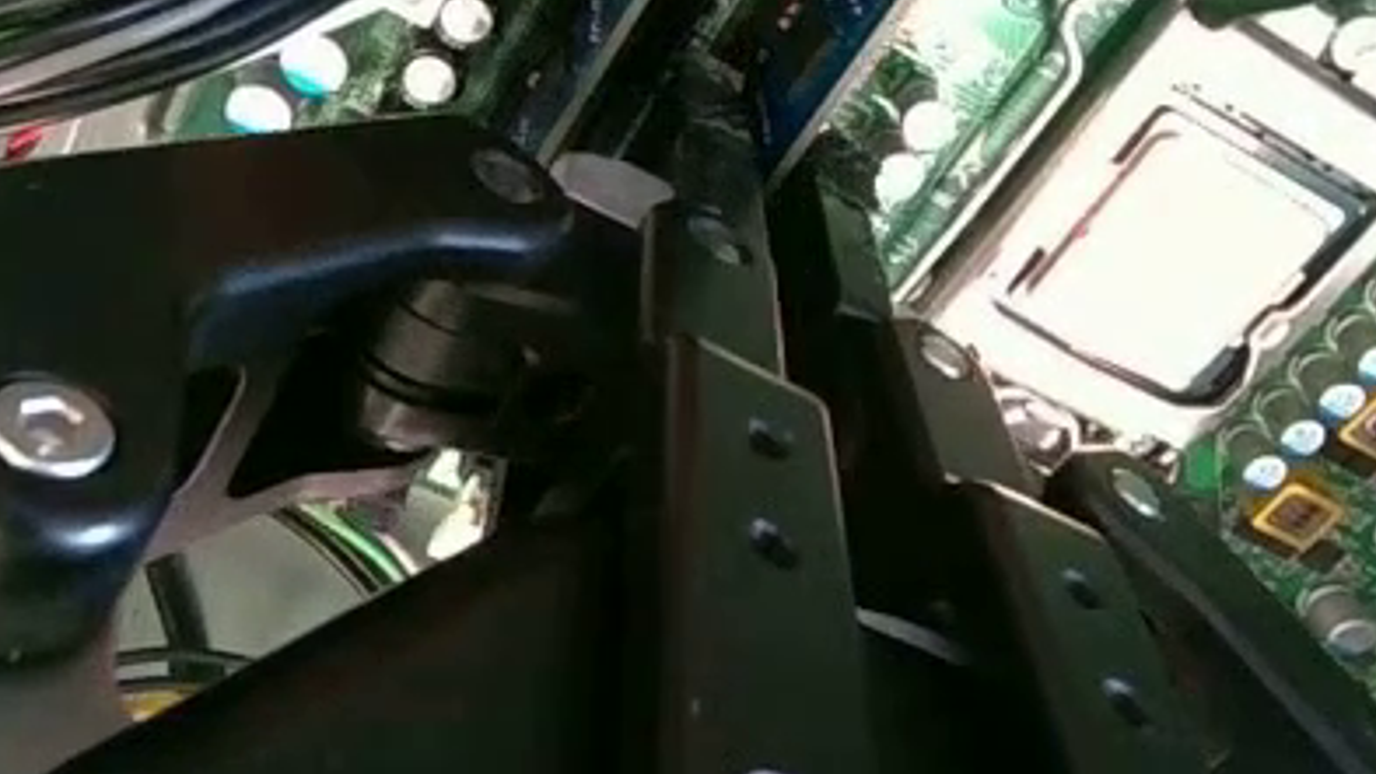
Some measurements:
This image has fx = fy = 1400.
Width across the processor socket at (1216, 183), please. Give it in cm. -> approximately 5.4 centimetres
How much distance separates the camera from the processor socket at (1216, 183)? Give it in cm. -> approximately 17.2 centimetres
